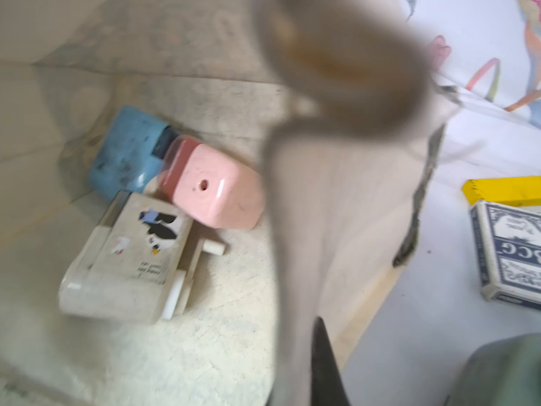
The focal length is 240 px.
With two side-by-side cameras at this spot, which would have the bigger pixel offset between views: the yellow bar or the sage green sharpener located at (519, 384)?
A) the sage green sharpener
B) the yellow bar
A

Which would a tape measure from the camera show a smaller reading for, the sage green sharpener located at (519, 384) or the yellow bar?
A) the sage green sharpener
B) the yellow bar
A

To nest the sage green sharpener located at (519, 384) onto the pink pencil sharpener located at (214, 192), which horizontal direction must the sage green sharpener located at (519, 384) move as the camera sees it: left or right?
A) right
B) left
B

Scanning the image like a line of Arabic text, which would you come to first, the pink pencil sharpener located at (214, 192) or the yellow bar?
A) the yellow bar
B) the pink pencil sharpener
A

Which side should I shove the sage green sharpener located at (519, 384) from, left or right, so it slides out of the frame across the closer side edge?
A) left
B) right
A

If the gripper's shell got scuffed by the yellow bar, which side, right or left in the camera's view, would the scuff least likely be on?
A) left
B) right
A

